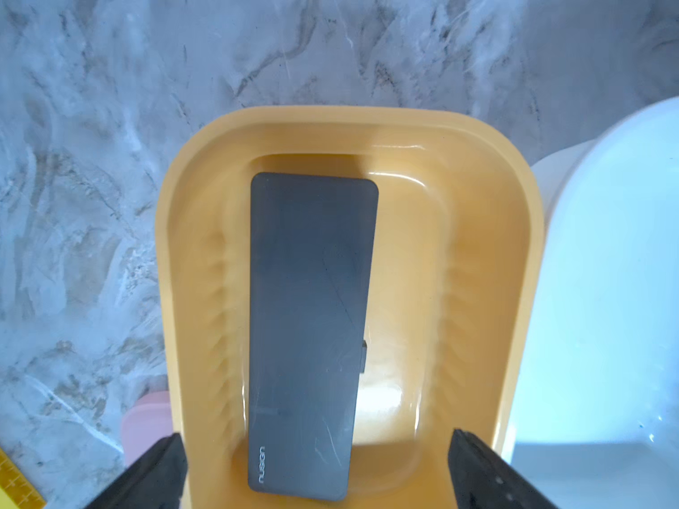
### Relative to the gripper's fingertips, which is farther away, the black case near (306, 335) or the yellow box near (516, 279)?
yellow box

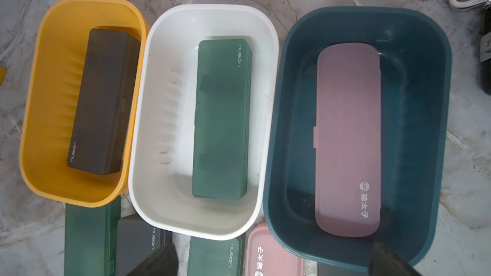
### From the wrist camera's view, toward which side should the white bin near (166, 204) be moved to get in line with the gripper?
right

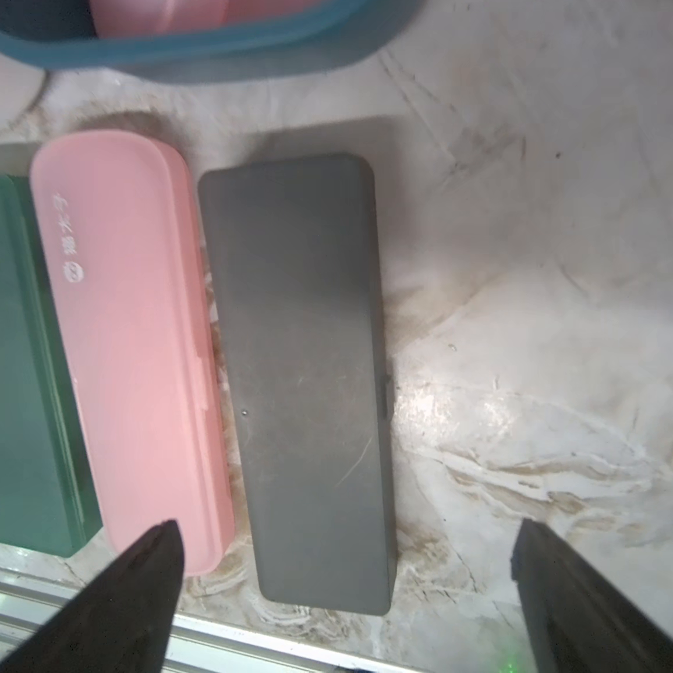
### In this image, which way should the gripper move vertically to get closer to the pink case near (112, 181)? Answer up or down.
up

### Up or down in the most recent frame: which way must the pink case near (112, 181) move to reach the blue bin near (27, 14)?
up

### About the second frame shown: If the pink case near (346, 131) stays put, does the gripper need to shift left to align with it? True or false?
False

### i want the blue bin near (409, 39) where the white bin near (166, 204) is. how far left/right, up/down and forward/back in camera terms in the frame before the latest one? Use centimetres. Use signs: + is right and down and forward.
[-28.4, 17.8, 3.9]

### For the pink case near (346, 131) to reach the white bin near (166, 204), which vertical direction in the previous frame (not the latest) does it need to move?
down

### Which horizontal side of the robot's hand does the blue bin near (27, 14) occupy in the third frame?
left

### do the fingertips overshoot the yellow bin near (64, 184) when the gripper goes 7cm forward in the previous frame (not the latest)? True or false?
False

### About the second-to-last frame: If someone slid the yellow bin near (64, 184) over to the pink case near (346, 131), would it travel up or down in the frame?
up

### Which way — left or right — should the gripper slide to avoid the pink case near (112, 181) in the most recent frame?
right

